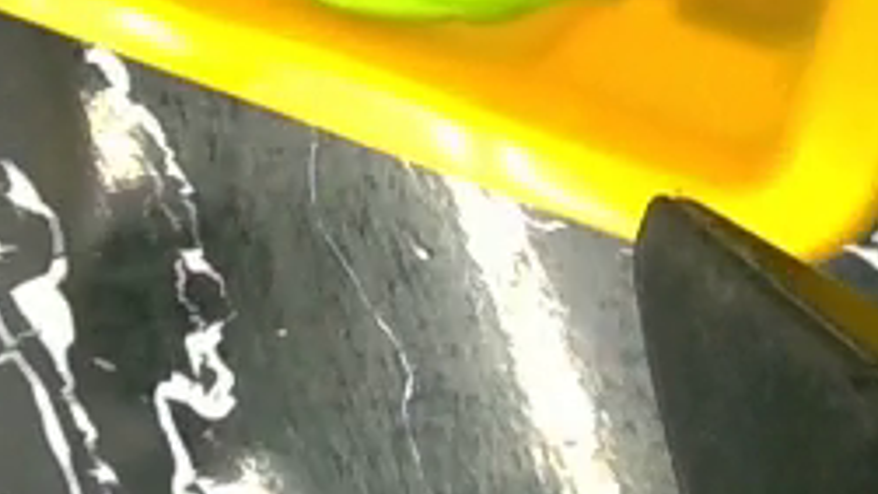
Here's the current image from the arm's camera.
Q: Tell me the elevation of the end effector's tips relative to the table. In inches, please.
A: 4.4 inches.
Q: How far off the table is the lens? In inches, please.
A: 9.2 inches.
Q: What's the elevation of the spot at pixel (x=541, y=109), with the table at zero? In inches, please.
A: 2.3 inches.
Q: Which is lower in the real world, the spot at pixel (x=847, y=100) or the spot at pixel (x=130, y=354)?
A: The spot at pixel (x=130, y=354).
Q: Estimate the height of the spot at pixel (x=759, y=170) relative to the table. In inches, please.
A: 2.4 inches.
